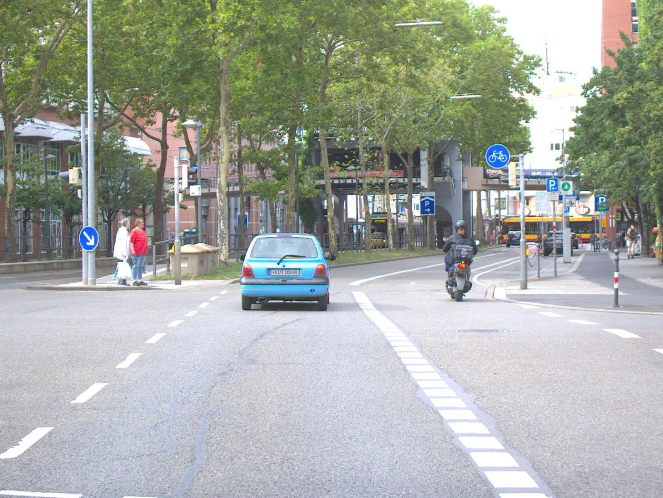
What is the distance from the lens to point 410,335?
18976 millimetres

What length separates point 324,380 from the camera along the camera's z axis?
45.7 feet

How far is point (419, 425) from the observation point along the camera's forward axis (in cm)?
1095

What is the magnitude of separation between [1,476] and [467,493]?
8.93 ft

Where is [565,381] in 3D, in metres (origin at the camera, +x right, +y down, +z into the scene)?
(2.22, 1.25, 13.88)

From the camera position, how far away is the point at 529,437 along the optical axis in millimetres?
10286

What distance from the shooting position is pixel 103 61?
64629 mm

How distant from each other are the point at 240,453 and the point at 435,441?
142 centimetres

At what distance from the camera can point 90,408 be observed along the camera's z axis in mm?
11793

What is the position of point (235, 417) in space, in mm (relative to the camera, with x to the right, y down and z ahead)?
(-740, 1285, 11223)

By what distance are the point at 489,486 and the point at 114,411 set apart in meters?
4.21

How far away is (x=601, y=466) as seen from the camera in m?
9.19

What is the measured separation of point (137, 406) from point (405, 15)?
5202 centimetres

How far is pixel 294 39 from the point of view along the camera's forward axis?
50.8 metres

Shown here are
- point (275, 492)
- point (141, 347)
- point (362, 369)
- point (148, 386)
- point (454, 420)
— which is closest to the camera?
point (275, 492)

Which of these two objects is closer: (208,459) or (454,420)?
(208,459)

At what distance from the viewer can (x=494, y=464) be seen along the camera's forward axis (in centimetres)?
914

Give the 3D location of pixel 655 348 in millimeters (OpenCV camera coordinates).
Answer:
(3784, 1152, 17064)

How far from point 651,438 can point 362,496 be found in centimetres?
301

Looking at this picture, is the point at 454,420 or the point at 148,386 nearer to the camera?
the point at 454,420

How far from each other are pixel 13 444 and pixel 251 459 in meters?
1.69

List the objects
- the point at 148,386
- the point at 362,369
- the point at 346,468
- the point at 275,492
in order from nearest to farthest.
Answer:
1. the point at 275,492
2. the point at 346,468
3. the point at 148,386
4. the point at 362,369

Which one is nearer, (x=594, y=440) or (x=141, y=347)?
(x=594, y=440)
